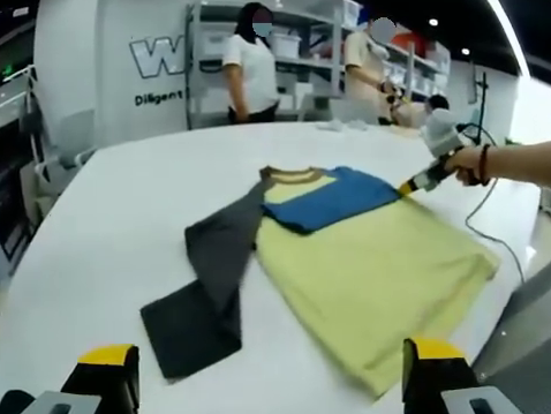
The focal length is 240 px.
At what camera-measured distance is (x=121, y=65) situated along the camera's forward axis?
185.0 cm

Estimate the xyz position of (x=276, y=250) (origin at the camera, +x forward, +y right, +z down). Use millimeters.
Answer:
(290, 1, 52)

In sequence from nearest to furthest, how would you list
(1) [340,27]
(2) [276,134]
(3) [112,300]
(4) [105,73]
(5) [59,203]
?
(3) [112,300] < (5) [59,203] < (2) [276,134] < (4) [105,73] < (1) [340,27]

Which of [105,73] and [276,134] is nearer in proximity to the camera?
[276,134]

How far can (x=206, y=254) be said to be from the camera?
273mm

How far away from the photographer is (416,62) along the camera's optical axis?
313.4 centimetres

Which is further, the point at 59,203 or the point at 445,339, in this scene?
the point at 59,203

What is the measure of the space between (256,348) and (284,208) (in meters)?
0.232

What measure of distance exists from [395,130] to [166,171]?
56.61 inches

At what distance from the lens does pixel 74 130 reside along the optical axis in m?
1.491

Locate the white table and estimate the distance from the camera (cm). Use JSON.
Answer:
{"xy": [100, 221], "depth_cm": 34.3}

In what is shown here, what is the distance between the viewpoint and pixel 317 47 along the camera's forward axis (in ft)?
9.114

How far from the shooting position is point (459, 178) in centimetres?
34.3

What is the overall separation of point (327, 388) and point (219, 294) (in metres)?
0.128

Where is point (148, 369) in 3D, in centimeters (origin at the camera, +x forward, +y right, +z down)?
(14.6, -10.3, 12.9)

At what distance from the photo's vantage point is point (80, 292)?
20.6cm

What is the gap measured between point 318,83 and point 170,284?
130.20 inches

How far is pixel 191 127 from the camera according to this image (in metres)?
2.459
